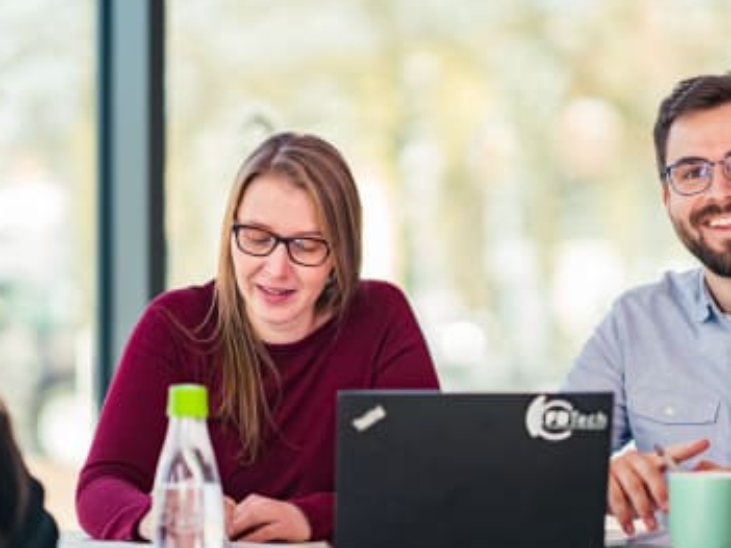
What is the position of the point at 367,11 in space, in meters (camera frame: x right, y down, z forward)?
(0.00, -0.61, 4.65)

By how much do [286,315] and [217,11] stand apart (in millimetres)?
1649

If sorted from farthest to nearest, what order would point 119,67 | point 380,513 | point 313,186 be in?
point 119,67
point 313,186
point 380,513

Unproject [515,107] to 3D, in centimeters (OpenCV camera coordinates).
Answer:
(35, -39, 468)

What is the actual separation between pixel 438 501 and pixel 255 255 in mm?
742

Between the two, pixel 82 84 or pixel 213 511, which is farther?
pixel 82 84

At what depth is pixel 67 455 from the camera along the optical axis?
4492mm

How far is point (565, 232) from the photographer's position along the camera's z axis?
4.72m

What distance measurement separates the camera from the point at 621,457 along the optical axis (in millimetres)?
2790

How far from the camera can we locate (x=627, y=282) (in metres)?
4.70

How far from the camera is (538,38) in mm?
4686

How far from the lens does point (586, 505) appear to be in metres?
2.47

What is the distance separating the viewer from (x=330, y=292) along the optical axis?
316 cm

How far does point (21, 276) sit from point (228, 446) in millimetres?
1538

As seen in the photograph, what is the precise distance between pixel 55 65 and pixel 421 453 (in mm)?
2279

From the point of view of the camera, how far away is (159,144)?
4379 millimetres

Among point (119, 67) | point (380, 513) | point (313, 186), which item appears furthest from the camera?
point (119, 67)

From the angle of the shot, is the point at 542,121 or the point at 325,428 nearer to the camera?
the point at 325,428

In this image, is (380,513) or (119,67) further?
(119,67)

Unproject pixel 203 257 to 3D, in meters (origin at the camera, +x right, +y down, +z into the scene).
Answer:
(-0.36, -0.04, 4.48)

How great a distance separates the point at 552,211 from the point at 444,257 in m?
0.29

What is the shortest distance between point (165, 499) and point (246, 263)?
66 cm

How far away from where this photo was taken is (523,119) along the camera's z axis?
4.68m
